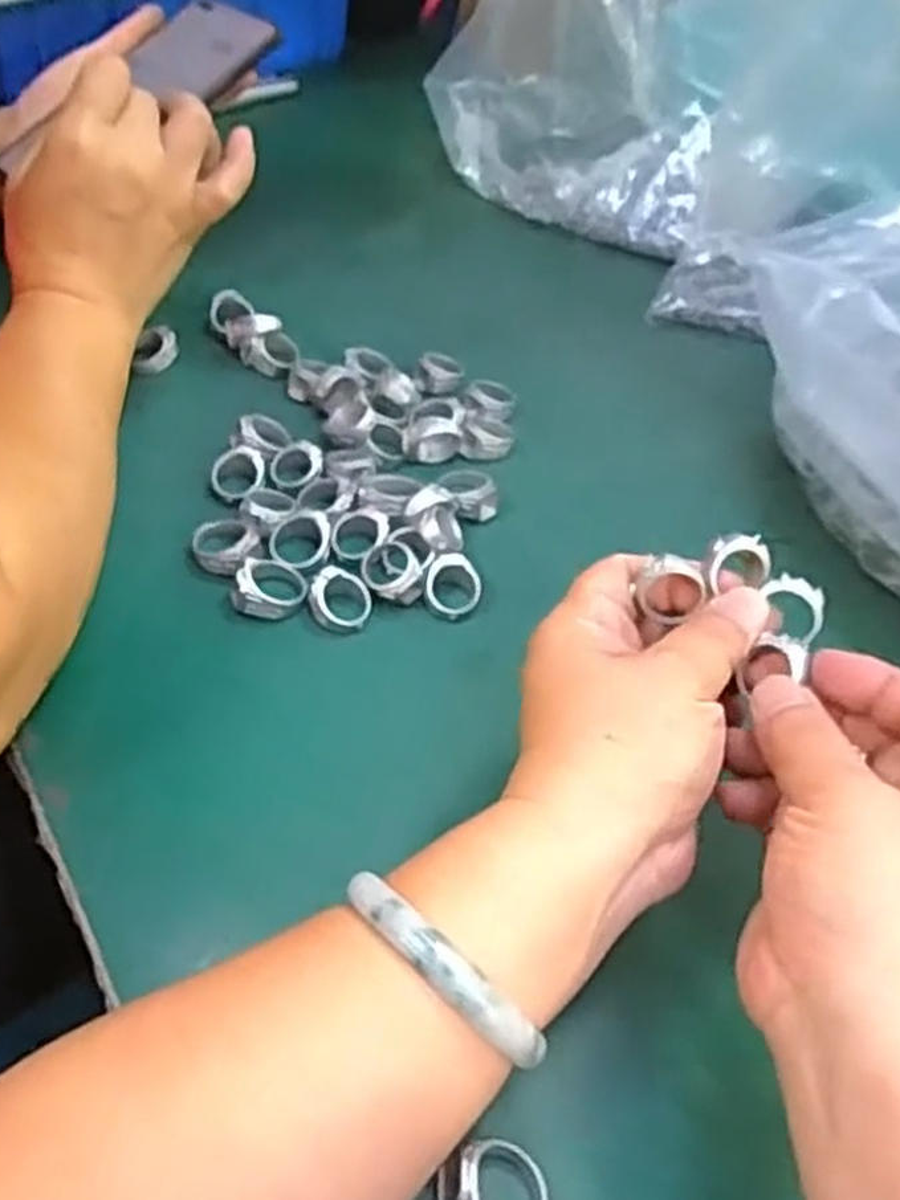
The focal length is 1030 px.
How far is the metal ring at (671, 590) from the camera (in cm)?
33.3
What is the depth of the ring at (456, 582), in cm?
43.3
